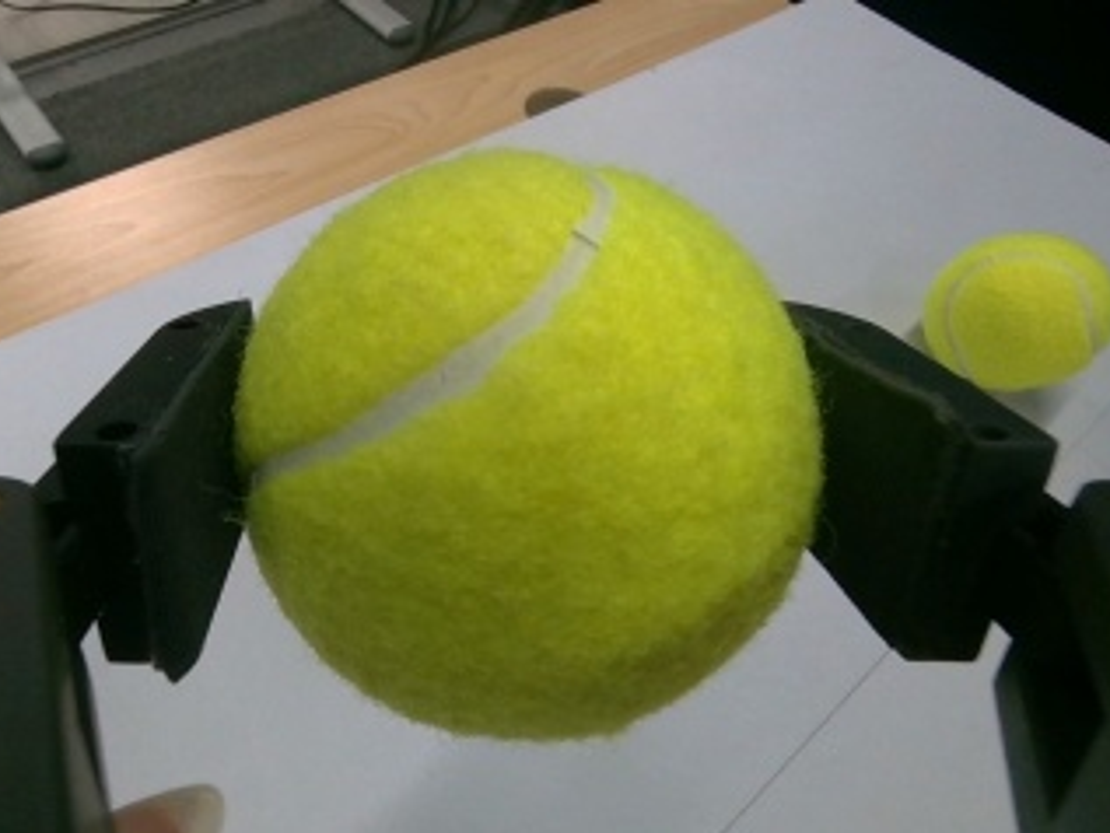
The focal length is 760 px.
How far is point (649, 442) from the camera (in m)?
0.073
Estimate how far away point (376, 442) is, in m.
0.077
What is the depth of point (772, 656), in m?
0.259
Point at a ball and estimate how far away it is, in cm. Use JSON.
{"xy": [1024, 309], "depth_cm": 29.7}
